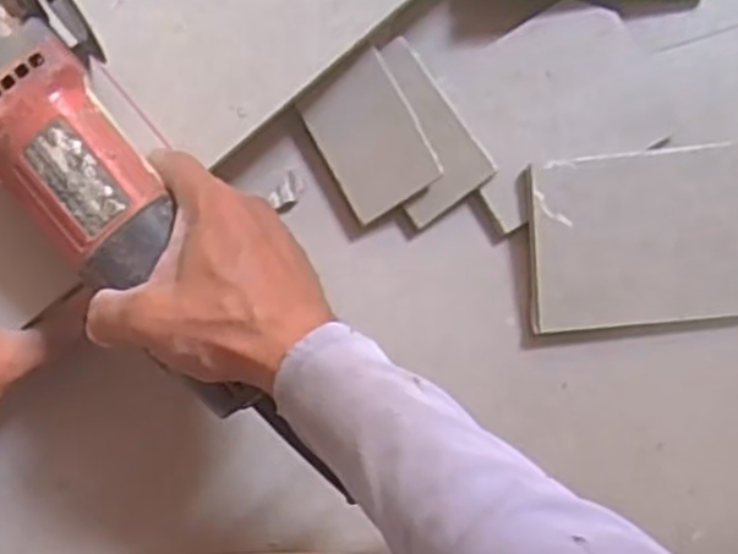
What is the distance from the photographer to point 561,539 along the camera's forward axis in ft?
0.985

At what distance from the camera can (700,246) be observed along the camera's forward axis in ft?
1.677

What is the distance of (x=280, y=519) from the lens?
498mm

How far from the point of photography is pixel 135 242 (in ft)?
1.292

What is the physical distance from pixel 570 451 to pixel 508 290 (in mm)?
99

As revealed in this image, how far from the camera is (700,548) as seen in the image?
50.9 centimetres

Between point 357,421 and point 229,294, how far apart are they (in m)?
0.079

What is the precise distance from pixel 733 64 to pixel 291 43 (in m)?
0.241

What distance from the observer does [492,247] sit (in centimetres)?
51.6

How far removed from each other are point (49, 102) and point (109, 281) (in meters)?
0.083

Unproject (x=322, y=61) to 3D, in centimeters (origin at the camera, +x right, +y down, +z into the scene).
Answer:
(-2.6, -10.9, 47.7)

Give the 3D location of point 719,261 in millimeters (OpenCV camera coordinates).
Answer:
(185, -5, 513)

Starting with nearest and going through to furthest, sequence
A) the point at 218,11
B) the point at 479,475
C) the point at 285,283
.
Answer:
the point at 479,475
the point at 285,283
the point at 218,11

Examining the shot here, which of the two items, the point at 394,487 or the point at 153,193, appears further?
the point at 153,193

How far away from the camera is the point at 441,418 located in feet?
1.121

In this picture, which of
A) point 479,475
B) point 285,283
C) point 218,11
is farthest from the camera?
point 218,11

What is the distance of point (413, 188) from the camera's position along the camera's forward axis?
0.505 m

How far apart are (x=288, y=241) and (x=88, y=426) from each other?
7.48 inches

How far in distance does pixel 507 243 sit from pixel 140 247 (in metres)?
0.215

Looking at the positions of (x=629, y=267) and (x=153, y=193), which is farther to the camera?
(x=629, y=267)

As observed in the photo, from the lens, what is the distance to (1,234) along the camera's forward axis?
1.513ft

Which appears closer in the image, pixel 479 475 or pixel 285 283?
pixel 479 475

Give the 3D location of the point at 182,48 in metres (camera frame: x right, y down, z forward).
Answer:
(-0.099, -0.117, 0.473)
